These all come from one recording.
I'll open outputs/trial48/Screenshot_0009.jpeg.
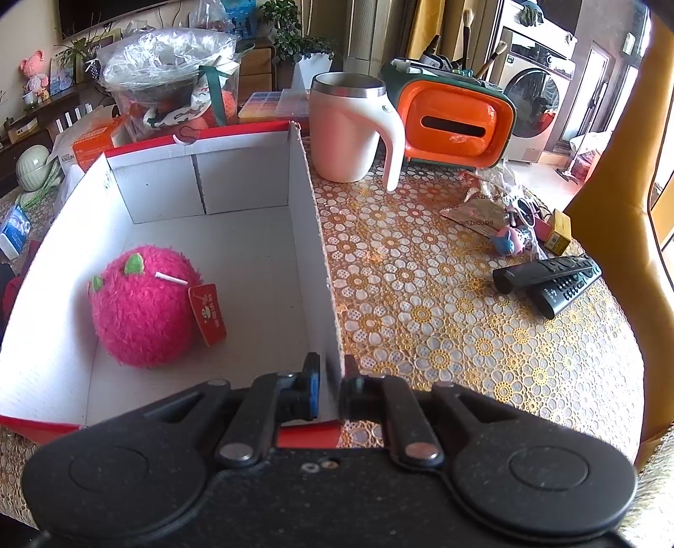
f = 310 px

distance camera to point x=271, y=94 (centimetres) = 49.7
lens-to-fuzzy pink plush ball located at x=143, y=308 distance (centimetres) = 18.1
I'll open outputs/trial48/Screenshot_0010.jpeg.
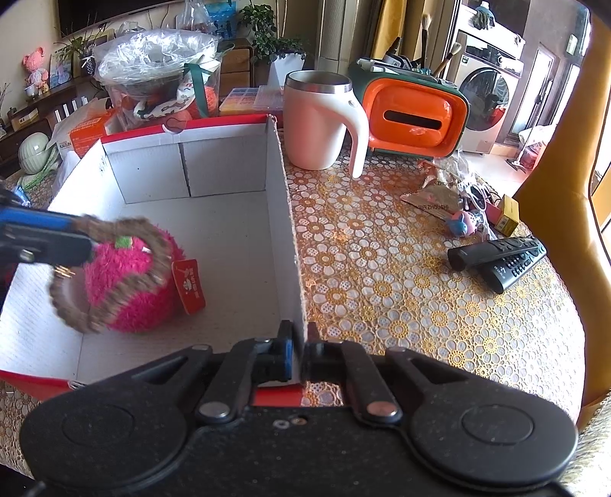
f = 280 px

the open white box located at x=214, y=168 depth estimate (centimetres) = 31.2
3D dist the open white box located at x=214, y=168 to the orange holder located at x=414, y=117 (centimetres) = 30.7
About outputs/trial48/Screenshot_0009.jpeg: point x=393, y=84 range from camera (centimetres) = 34.5
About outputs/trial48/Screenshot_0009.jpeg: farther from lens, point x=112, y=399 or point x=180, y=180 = point x=180, y=180
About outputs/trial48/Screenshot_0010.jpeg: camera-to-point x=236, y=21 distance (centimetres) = 125.1
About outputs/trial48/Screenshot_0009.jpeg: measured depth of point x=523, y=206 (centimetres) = 35.7
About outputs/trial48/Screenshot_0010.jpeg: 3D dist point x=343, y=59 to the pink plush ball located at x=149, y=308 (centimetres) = 167.7
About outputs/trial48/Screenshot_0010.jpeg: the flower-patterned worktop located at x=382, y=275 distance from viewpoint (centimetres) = 29.3
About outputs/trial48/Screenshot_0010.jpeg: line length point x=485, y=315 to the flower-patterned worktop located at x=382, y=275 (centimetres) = 13.1
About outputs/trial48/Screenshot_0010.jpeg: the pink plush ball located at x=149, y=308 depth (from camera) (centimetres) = 19.5
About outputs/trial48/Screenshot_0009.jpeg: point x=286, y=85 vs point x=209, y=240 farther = point x=286, y=85
